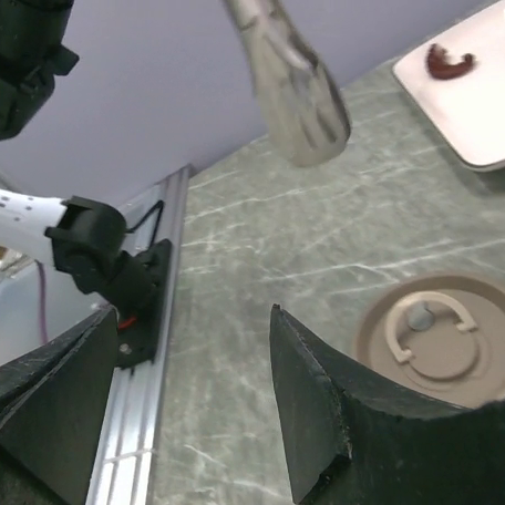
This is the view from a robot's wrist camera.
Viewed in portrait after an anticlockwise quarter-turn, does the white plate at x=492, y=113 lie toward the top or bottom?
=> top
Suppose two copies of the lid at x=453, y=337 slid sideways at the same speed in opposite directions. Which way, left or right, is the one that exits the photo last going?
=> left
